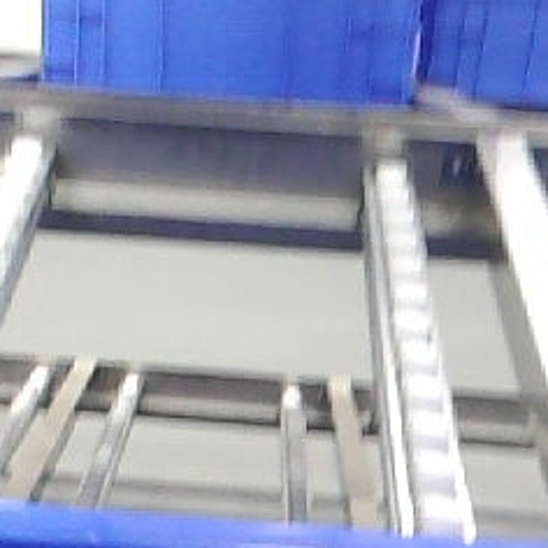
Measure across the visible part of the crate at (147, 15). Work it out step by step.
Physical size: about 37.0 cm
Edges: (45, 9), (416, 31)
Apparent size = sqrt((416 - 45)^2 + (31 - 9)^2) = 372 px
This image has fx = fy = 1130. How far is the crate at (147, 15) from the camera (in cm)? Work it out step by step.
Distance = focal length * physical size / apparent size = 1130 * 37.0 / 372 = 112.4 cm
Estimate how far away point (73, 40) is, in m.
1.158
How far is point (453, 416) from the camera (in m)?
0.693
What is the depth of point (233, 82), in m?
1.164
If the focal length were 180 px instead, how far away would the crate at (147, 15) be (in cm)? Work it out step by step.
Distance = focal length * physical size / apparent size = 180 * 37.0 / 372 = 17.9 cm
